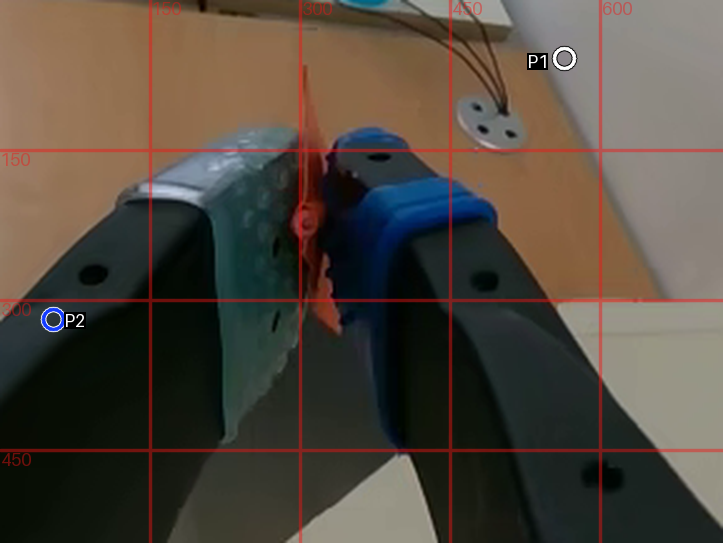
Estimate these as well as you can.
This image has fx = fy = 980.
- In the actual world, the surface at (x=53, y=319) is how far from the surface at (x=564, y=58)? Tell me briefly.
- Close to 96.5cm.
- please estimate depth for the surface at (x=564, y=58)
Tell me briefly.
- The depth is 99.2cm.
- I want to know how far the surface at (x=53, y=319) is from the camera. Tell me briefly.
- 8.4cm, roughly.
